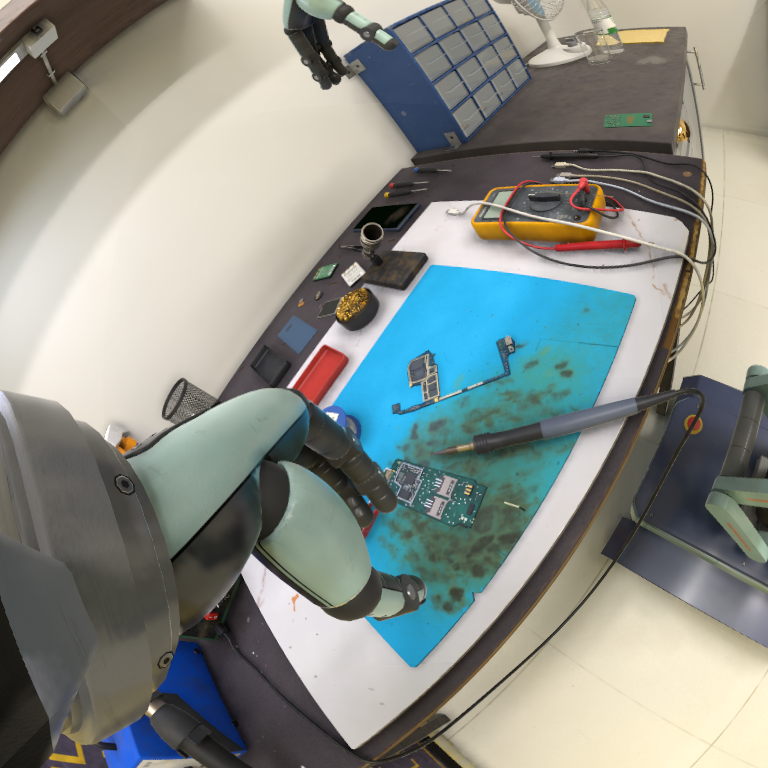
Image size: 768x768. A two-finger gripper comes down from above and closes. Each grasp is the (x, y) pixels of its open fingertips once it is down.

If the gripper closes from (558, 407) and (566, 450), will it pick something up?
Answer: Yes

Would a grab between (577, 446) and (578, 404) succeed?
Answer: Yes

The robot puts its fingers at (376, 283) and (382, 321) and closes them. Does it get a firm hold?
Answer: No

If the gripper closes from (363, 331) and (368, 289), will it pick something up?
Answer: Yes

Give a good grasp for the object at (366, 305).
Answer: [[339, 334], [382, 290]]

